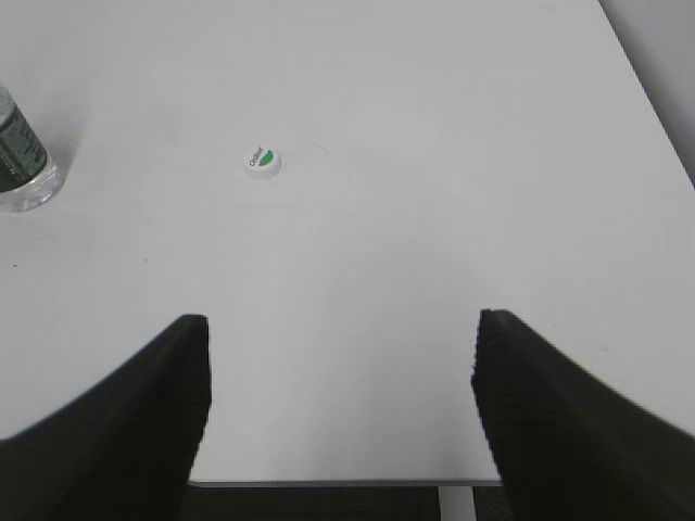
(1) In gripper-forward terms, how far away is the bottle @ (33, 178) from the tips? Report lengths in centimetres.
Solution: 31.6 cm more.
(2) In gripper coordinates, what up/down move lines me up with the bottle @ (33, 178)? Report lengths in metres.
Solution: The gripper should go 0.058 m down.
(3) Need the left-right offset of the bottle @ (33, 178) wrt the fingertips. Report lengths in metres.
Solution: Close to 0.242 m to the left.
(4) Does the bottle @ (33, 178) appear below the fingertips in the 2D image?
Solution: No.
